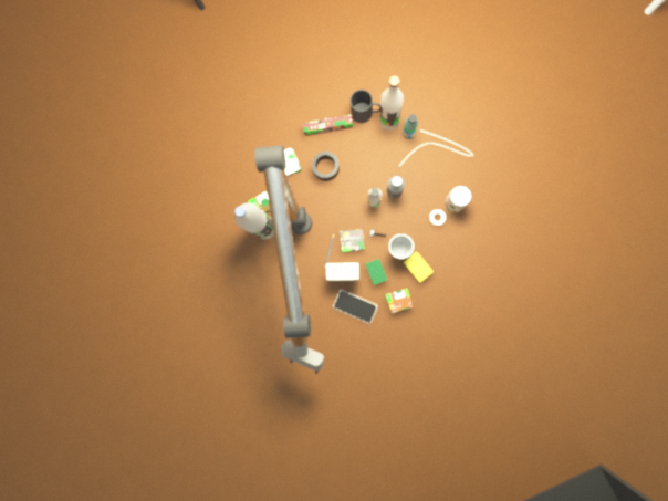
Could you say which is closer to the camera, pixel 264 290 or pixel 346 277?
pixel 346 277

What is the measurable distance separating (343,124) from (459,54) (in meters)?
0.54

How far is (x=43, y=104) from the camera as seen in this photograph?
1740 millimetres

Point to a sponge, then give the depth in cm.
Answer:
(376, 271), 151.3 cm

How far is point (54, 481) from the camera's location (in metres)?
1.55

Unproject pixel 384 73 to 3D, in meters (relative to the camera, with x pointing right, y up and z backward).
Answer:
(0.201, 0.703, -1.630)

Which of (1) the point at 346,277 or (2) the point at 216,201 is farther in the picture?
(2) the point at 216,201

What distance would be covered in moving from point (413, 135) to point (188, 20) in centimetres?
106.3

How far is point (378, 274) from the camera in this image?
1.51 meters

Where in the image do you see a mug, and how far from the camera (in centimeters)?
[362, 103], 161.9 centimeters

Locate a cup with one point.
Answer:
(400, 246)

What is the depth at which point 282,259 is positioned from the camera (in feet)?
3.83

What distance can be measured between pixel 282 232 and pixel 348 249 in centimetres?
43.7

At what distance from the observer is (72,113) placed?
172.4 cm

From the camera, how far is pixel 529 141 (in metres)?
1.55

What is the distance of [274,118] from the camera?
5.402ft

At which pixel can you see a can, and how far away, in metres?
(458, 199), 1.437 metres

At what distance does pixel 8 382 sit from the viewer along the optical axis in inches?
63.50

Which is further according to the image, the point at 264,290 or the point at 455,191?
the point at 264,290

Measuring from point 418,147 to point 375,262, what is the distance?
48.0 cm

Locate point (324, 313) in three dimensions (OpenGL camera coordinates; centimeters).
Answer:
(-3.5, -23.9, -154.0)
